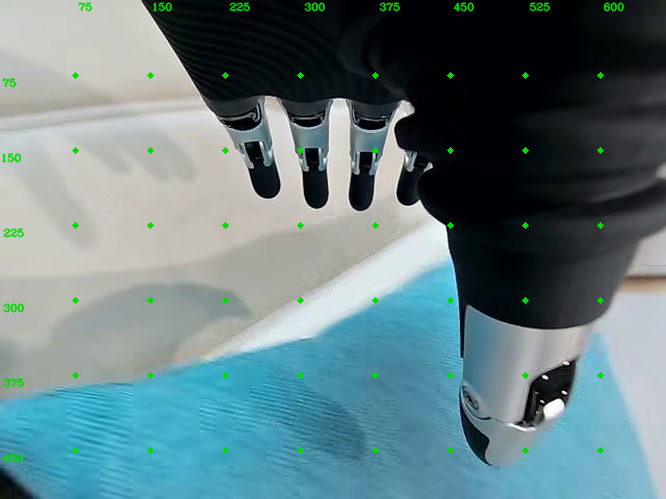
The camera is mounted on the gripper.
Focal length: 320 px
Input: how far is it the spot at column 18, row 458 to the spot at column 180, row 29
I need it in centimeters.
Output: 15.5 cm.
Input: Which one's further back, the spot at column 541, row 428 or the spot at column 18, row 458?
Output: The spot at column 18, row 458.
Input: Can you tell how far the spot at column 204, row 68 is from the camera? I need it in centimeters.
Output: 7.7 cm.
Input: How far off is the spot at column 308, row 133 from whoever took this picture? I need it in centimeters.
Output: 15.0 cm.
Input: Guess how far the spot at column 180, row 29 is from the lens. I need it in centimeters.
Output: 6.7 cm.
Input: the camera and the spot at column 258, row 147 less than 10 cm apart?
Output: No.
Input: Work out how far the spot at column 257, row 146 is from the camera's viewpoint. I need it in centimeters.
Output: 15.0 cm.
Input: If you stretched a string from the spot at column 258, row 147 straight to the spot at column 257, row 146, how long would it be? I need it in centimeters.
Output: 0.1 cm.
